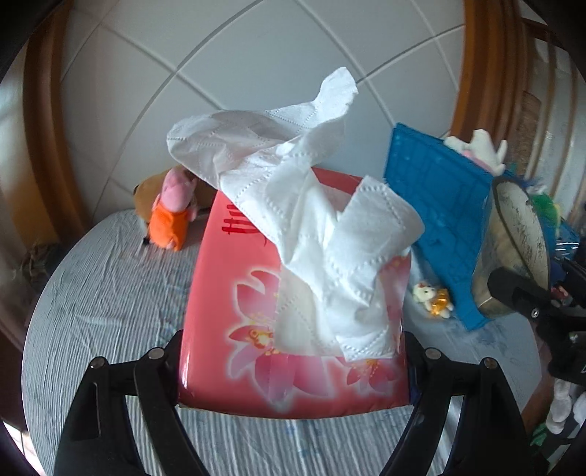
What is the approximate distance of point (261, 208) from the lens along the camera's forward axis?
0.242 ft

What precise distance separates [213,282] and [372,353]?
2.45 inches

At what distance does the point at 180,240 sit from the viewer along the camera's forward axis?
512 mm

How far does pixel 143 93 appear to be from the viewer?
451 millimetres

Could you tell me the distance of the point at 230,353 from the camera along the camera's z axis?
6.7cm

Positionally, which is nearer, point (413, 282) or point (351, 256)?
point (351, 256)

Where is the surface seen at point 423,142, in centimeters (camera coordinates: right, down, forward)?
(33.0, -26.2, 45.1)

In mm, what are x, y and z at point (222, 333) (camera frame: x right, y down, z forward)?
(-24, 29, 70)

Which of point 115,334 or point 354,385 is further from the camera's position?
point 115,334

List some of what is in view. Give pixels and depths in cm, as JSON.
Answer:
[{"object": "pink tissue pack", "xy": [234, 315], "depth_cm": 7.4}, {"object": "small plush", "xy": [432, 298], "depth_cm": 41.5}]

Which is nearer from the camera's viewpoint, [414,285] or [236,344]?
[236,344]

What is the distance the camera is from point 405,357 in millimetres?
72

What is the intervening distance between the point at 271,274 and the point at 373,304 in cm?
3.8

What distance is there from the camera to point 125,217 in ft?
1.999

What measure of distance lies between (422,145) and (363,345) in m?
0.573

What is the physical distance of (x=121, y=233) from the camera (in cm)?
54.8

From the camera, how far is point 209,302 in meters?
0.075

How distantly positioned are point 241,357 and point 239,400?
0.049 feet
